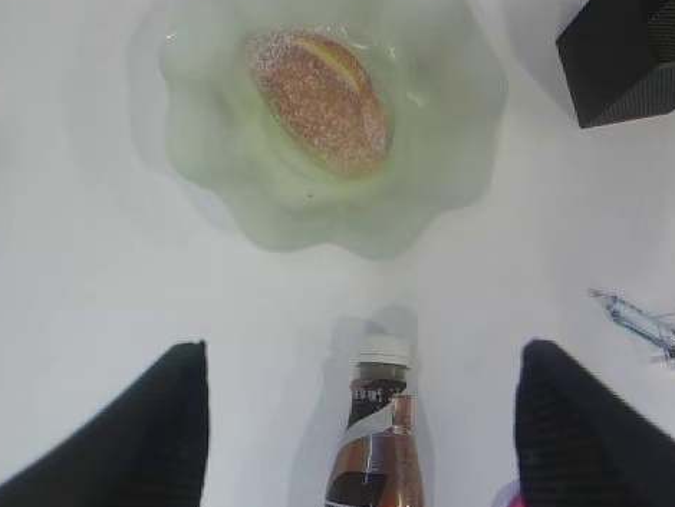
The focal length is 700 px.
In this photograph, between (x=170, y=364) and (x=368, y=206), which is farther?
(x=368, y=206)

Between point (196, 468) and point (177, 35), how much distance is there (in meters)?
0.370

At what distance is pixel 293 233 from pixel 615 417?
354 mm

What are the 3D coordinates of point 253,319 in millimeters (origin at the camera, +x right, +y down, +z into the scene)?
(-54, 42, 459)

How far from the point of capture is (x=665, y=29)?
18.68 inches

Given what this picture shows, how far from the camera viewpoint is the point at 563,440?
3.92 inches

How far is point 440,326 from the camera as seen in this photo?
47.0 centimetres

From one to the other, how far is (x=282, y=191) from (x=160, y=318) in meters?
0.113

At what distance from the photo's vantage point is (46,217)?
0.459 metres

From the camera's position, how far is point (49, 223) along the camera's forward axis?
0.458 metres

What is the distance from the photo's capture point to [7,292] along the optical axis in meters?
0.449

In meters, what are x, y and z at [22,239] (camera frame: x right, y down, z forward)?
(-0.200, -0.010, 0.455)

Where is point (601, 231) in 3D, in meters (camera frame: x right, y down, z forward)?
(0.184, -0.015, 0.492)

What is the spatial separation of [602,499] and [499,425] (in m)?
0.390

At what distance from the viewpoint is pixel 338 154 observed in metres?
0.436

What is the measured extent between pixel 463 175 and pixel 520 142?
0.079m

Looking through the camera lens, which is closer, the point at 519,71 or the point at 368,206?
the point at 368,206

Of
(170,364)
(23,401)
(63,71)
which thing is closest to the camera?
(170,364)

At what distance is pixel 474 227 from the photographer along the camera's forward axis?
484mm

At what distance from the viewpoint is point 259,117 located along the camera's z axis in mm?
478

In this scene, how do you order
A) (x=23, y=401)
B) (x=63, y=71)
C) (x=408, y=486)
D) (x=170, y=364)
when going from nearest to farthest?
(x=170, y=364) < (x=408, y=486) < (x=23, y=401) < (x=63, y=71)

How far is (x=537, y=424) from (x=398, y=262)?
366mm

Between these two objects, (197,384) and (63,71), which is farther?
(63,71)
